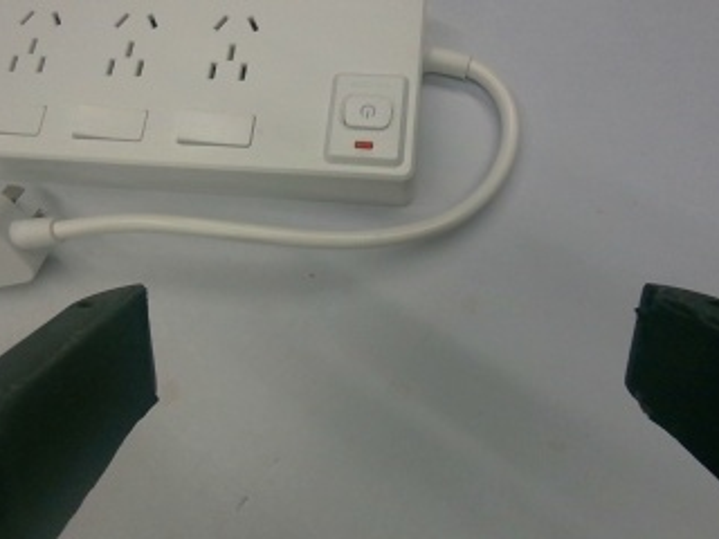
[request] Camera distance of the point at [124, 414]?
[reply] It's 8 centimetres away.
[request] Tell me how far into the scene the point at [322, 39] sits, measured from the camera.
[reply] Approximately 19 centimetres.
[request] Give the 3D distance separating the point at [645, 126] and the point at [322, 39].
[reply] Straight line: 14 centimetres.
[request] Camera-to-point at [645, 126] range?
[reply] That's 20 centimetres.
